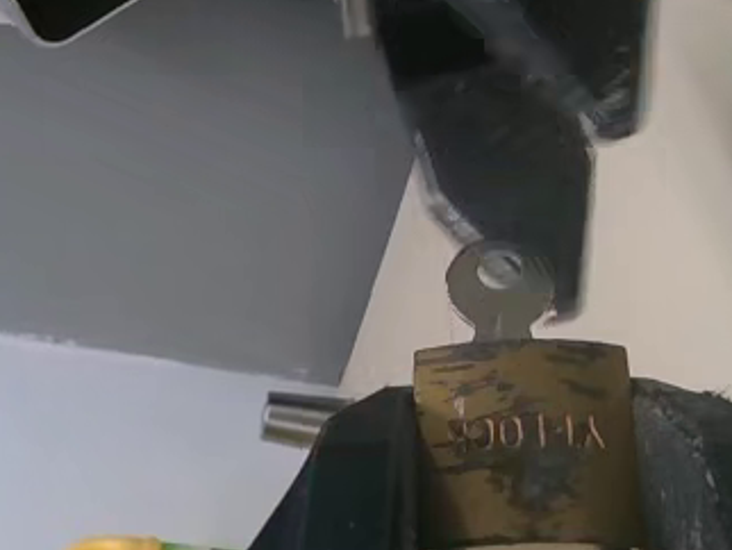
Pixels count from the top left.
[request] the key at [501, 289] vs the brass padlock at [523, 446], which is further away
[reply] the key
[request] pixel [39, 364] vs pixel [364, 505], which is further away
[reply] pixel [39, 364]
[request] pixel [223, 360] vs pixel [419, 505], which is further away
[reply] pixel [223, 360]
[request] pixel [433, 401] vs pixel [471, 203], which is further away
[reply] pixel [471, 203]
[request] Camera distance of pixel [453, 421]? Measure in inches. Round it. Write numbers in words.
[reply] four inches
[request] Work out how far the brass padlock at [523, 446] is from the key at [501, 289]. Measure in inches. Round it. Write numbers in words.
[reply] one inch
